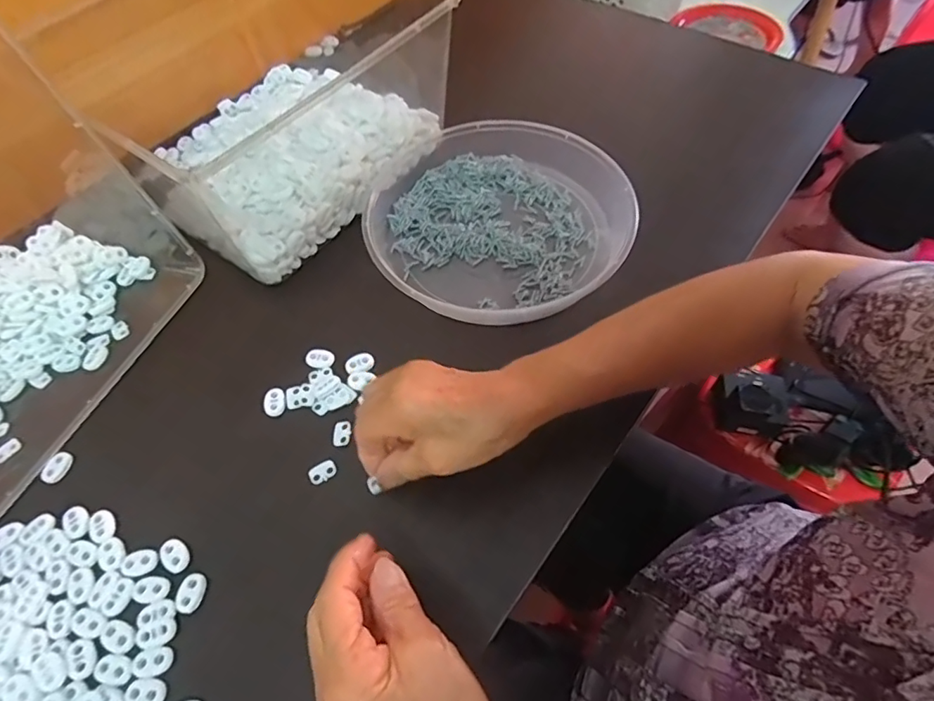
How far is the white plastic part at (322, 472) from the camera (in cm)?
37.3
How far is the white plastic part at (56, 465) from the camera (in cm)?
37.7
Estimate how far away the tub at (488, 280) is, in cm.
47.6
